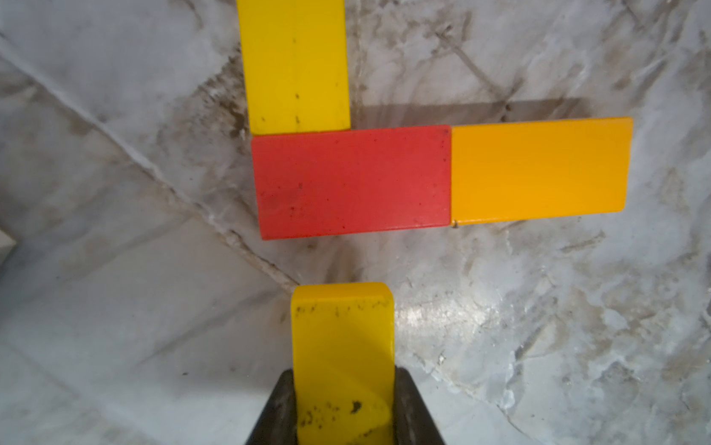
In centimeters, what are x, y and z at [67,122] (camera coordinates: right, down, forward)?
(-9.3, -3.0, 8.9)

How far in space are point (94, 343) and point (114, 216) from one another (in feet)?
0.15

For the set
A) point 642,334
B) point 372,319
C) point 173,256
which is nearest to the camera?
point 372,319

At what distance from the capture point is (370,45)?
9.7 cm

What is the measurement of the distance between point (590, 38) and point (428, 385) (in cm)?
13.6

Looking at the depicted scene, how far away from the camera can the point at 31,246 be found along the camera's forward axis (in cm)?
9.3

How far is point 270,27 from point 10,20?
0.08 meters

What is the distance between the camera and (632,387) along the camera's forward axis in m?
0.13

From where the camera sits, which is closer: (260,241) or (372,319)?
(372,319)

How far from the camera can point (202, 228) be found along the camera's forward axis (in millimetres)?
99

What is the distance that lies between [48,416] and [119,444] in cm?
2.7

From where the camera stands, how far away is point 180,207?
0.319ft

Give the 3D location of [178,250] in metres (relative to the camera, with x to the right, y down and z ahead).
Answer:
(-0.063, 0.009, 0.099)

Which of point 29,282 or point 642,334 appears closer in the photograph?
point 29,282

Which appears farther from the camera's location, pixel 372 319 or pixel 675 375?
pixel 675 375

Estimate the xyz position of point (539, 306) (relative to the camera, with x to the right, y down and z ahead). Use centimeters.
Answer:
(7.5, 3.2, 11.9)

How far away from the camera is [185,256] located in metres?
0.10

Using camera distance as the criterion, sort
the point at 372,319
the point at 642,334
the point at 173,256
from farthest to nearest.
1. the point at 642,334
2. the point at 173,256
3. the point at 372,319

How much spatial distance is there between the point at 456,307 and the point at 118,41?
0.14 m

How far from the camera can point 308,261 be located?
0.345ft

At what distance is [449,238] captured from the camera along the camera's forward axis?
0.11 metres

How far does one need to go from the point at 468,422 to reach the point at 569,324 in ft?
0.19

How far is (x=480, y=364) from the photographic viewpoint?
120mm
